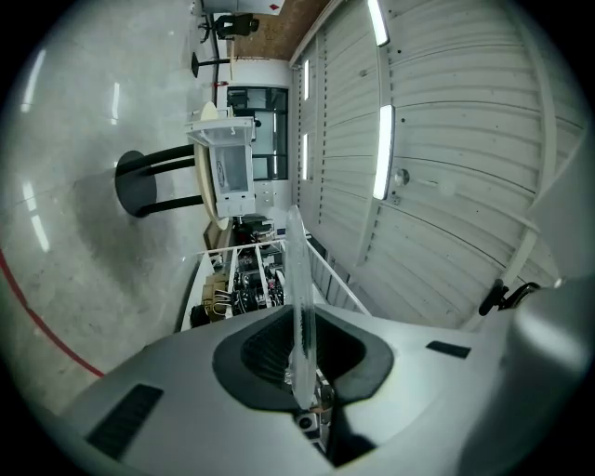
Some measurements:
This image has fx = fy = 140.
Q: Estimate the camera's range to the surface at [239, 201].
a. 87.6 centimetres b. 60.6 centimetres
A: a.
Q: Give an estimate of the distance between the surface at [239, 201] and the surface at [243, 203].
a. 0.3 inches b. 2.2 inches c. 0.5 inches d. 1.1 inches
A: d.
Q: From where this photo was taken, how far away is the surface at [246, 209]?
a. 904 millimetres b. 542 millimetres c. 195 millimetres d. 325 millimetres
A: a.
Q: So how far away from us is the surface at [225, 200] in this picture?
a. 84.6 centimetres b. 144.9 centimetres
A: a.
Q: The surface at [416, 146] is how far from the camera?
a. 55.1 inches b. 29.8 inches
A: a.
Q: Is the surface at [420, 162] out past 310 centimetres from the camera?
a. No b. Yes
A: a.
